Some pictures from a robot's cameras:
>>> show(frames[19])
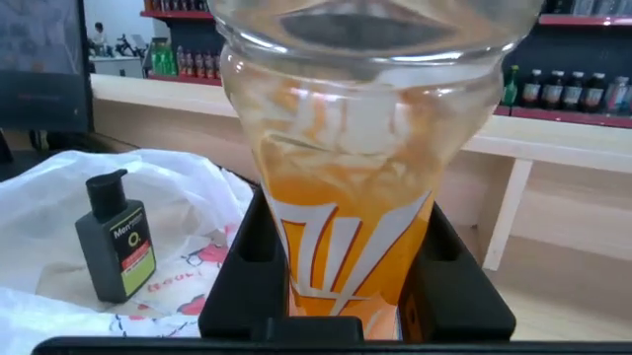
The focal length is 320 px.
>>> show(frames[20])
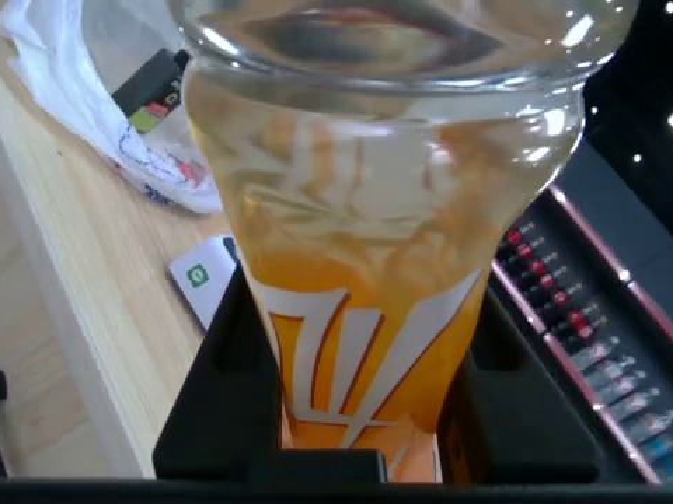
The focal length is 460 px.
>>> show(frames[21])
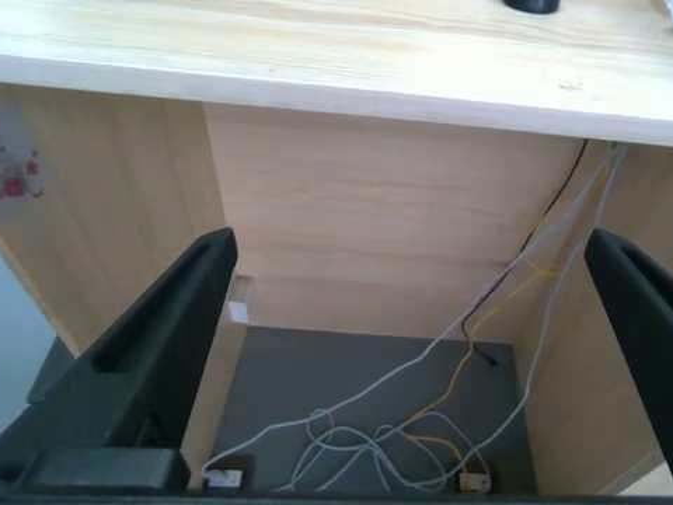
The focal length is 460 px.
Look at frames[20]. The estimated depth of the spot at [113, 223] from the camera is 395 mm.
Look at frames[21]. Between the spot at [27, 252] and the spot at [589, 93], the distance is 502 mm.
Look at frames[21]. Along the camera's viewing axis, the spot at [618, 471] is 710 mm out.
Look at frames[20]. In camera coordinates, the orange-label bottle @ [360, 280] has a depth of 71 mm.
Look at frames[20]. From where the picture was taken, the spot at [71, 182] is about 380 mm away.
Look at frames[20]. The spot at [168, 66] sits 502 mm from the camera.
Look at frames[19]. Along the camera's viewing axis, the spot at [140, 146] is 712 mm out.
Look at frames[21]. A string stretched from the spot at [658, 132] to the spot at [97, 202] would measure 552 mm.
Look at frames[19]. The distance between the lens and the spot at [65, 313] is 296 mm.
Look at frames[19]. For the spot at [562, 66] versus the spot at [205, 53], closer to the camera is the spot at [562, 66].
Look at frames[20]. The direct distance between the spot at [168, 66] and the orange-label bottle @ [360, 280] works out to 516 mm.
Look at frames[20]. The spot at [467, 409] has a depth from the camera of 75 mm.
